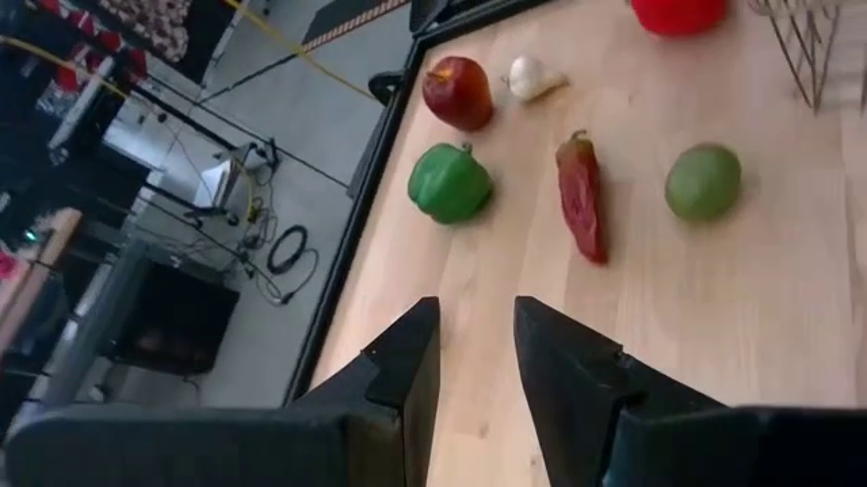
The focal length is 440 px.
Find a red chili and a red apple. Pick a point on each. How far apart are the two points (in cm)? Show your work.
Red chili: at (576, 154), depth ≈ 40.4 cm
Red apple: at (455, 88), depth ≈ 49.7 cm
Gap in the image plane ≈ 14.3 cm
Depth gap = 49.7 - 40.4 = 9.3 cm
Straight-line distance = √(gap in the image plane² + depth gap²) = √(14.3² + 9.3²) = 17.1 cm
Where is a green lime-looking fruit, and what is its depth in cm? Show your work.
Position in the image: (702, 183)
Edge pixels: (703, 144), (703, 219)
Apparent span = 219 - 144 = 75 px
Real span ≈ 5.7 cm
Distance from the camera = focal length · real span / apparent span = 440 · 5.7 / 75 = 33.4 cm
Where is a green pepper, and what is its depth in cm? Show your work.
Position in the image: (450, 180)
Edge pixels: (422, 155), (479, 212)
Apparent span = √((479 - 422)² + (212 - 155)²) = 81 px
Real span ≈ 8.6 cm
Distance from the camera = focal length · real span / apparent span = 440 · 8.6 / 81 = 46.7 cm
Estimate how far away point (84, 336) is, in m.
2.143
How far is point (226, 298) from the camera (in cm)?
243.7
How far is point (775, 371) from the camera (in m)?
0.280
